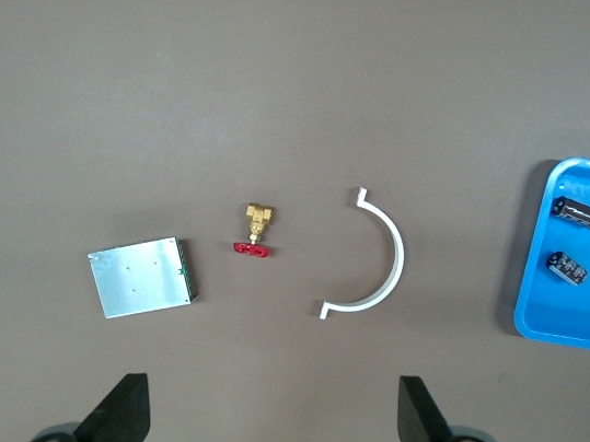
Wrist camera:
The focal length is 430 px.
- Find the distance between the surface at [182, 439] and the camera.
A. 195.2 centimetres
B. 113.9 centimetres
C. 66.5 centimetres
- C. 66.5 centimetres
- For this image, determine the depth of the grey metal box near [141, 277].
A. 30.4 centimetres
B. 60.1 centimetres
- B. 60.1 centimetres
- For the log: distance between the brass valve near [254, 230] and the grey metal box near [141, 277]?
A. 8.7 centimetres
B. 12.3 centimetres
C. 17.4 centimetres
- C. 17.4 centimetres
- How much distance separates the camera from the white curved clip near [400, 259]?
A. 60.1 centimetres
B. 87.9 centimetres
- A. 60.1 centimetres
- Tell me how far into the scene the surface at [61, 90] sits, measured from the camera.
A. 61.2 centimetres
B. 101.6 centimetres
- A. 61.2 centimetres
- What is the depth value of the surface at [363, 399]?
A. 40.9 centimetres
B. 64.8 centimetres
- B. 64.8 centimetres
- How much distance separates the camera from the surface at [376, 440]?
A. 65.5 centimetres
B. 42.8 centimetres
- A. 65.5 centimetres
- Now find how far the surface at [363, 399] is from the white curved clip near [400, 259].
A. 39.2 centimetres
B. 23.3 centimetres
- B. 23.3 centimetres
